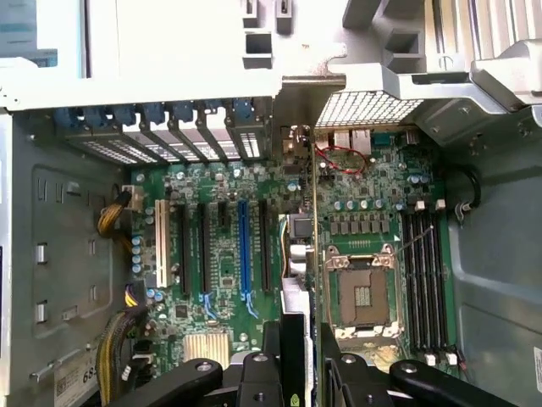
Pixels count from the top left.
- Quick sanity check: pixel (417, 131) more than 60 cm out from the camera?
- No
